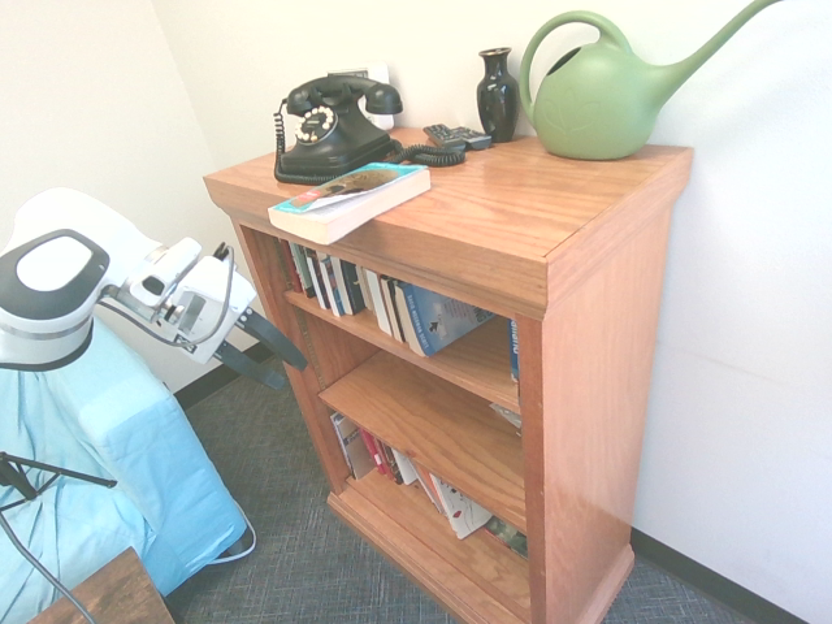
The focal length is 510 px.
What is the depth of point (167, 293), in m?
0.572
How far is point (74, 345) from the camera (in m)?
0.591
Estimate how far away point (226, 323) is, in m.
0.600
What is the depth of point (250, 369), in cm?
68.8
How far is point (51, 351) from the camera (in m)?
0.573
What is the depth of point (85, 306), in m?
0.538
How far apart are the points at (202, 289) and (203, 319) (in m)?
0.070
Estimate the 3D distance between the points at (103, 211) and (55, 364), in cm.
19.1
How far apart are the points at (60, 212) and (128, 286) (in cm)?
10.4
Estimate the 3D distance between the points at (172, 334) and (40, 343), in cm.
15.0
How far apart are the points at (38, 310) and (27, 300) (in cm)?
1.2
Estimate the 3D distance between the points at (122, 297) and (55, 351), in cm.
9.3
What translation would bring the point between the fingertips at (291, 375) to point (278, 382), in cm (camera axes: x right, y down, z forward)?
-2.5, 1.4, 2.8
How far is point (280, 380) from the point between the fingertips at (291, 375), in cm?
4.0
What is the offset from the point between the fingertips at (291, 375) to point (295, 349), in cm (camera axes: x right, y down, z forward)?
1.4, -3.7, -3.8
